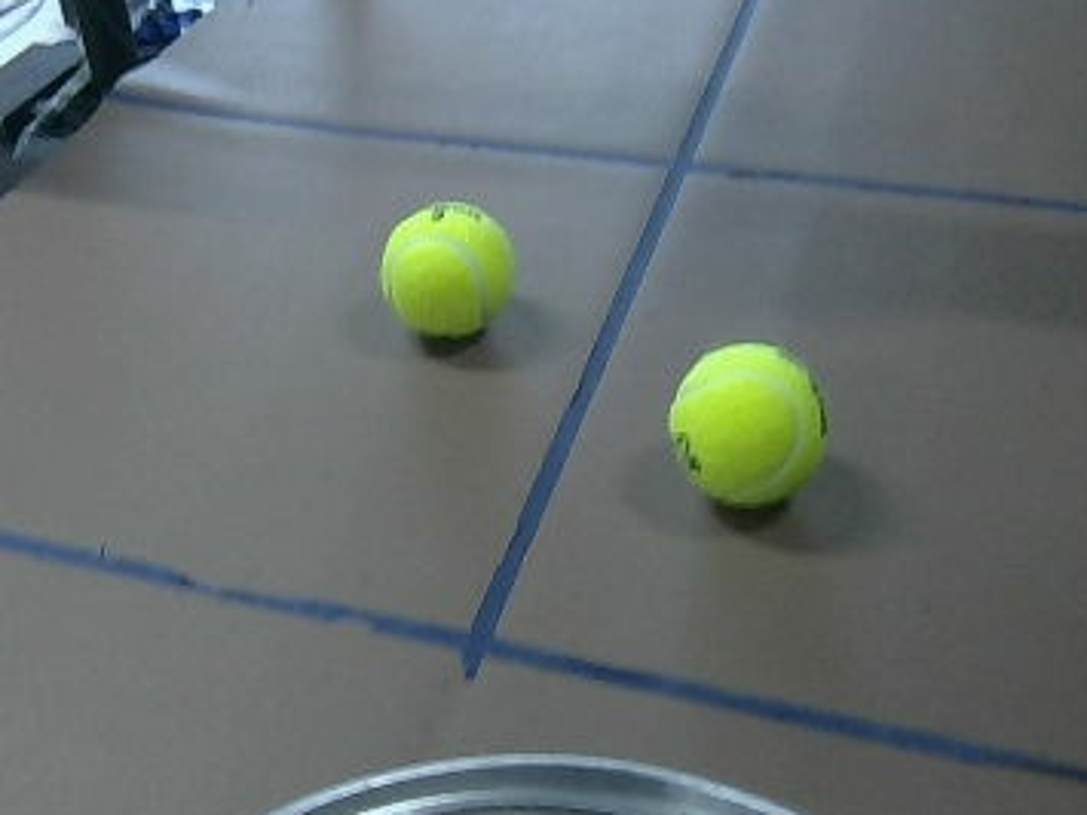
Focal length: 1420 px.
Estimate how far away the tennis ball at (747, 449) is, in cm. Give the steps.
Physical size: about 7.0 cm
Edges: (747, 344), (747, 507)
Size in the image = 507 - 344 = 163 px
Depth = focal length * physical size / size in the image = 1420 * 7.0 / 163 = 61.0 cm
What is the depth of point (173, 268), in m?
0.820
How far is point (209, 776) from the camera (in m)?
0.533
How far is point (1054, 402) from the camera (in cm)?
67.2
